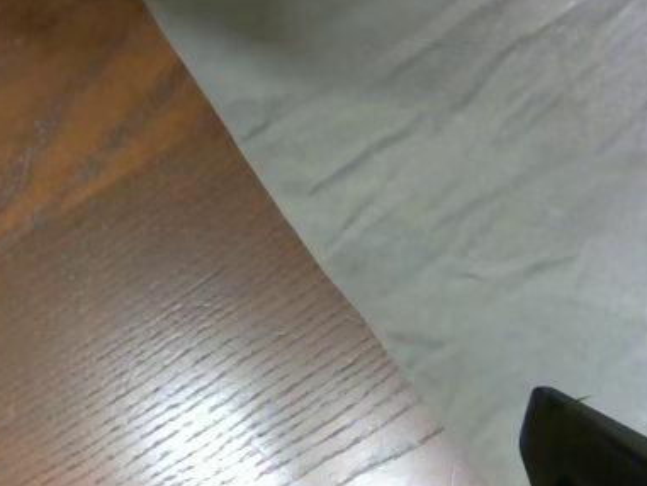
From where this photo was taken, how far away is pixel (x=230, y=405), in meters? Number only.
0.223
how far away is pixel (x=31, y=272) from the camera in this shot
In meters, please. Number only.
0.201
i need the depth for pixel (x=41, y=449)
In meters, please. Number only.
0.215
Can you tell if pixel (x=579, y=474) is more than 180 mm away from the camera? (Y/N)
N.
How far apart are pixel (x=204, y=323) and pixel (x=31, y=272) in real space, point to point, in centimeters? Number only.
7.0
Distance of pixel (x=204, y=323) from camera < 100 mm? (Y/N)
N.
